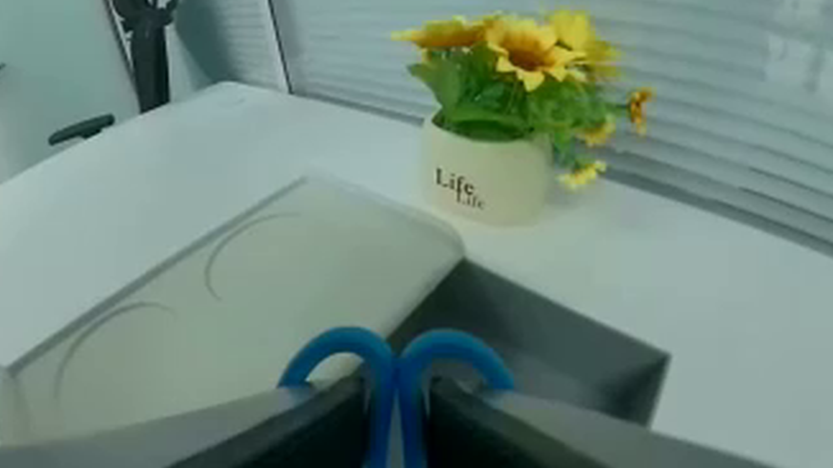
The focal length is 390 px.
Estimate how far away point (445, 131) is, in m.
0.31
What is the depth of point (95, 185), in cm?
48.9
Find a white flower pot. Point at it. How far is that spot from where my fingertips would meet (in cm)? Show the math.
Where the fingertips would meet: pixel (371, 383), depth ≈ 10.7 cm
White flower pot: pixel (473, 180), depth ≈ 30.6 cm
Forward = object depth − fingertip depth = 30.6 − 10.7 = 19.9 cm
Right of the fingertips ≈ 7.0 cm
Down from the fingertips ≈ -6.9 cm
Total distance = √(forward² + right² + down²) = √(19.9² + 7.0² + (-6.9)²) = 22.2 cm
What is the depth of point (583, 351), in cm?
18.2
